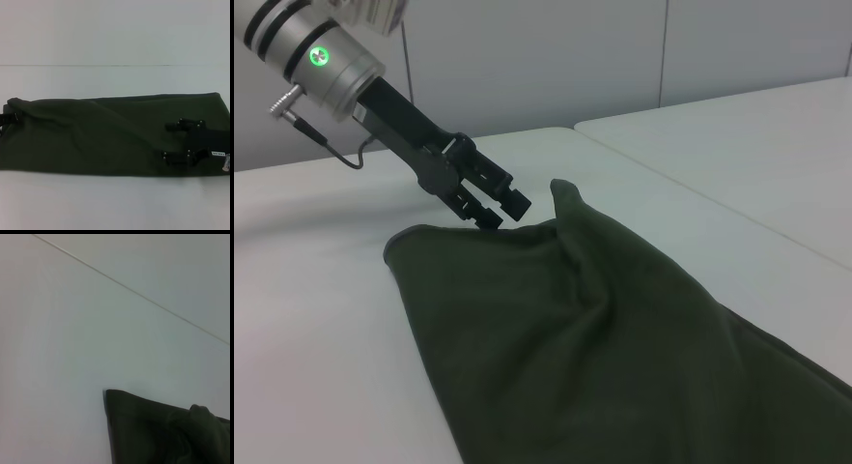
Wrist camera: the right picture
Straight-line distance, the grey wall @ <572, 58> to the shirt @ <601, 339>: 582 mm.
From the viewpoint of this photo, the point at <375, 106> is 475 mm away.
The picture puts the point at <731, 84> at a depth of 987 mm.
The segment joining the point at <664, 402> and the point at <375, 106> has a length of 319 mm.
